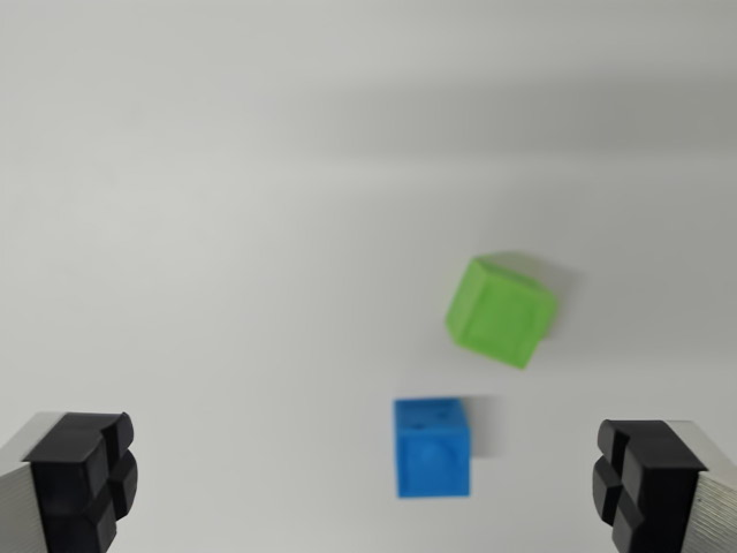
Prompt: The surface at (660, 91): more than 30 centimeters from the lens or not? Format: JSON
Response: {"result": true}

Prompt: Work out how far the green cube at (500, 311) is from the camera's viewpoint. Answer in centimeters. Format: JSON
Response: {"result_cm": 40.5}

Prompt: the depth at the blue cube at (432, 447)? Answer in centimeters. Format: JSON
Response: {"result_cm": 42.7}

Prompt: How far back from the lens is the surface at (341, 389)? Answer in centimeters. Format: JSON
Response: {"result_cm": 46.8}

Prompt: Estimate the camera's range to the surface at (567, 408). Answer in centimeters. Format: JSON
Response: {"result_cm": 47.3}

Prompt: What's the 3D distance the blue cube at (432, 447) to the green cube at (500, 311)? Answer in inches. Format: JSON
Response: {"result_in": 4.4}

